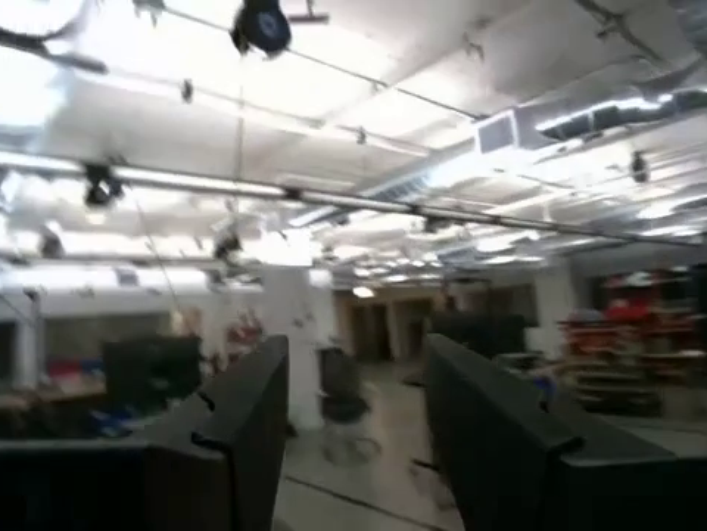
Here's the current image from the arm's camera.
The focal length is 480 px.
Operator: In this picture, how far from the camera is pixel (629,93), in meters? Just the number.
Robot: 3.236
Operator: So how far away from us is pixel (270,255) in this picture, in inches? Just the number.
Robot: 220.3
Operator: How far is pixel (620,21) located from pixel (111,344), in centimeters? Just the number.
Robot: 352.5
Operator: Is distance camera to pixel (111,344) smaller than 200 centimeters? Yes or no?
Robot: No.
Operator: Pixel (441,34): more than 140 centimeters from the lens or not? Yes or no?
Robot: Yes.
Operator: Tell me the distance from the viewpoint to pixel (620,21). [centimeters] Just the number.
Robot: 289.2
